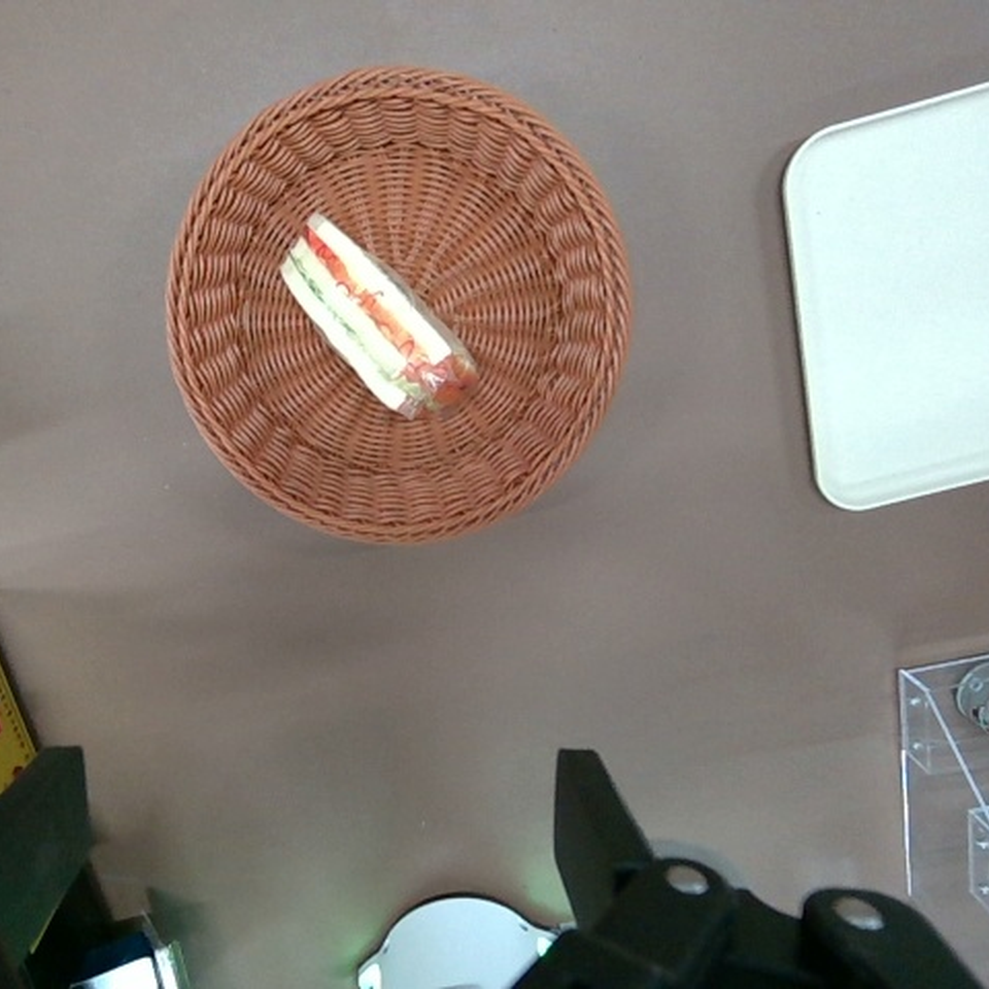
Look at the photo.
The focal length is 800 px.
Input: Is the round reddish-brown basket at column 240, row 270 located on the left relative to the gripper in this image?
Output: yes
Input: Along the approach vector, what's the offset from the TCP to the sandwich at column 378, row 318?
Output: 12.5 inches
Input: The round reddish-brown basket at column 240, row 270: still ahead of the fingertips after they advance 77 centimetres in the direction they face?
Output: no
